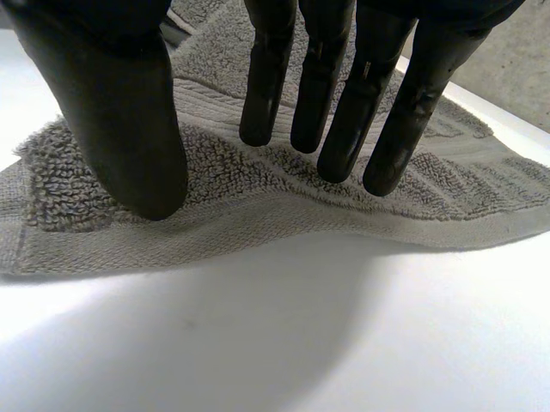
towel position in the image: (258,197)
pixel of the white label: White label not found.
